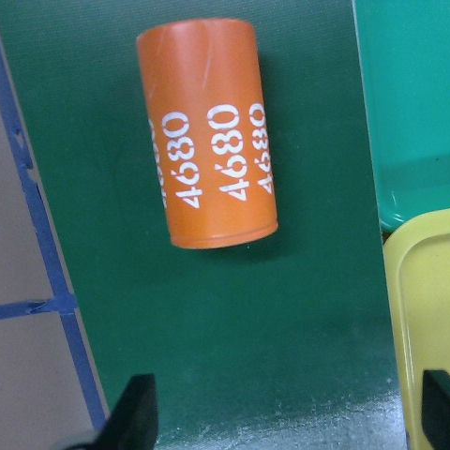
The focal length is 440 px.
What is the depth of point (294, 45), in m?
0.187
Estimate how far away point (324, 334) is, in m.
0.217
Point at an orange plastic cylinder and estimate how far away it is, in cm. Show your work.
Position in the image: (199, 65)
Endpoints: (193, 19), (222, 245)
Size in the image = √((222 − 193)² + (245 − 19)²) = 228 px
True size ≈ 7.7 cm
Distance from the camera = focal length × true size ÷ size in the image = 440 × 7.7 ÷ 228 = 14.9 cm
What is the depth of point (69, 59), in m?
0.185
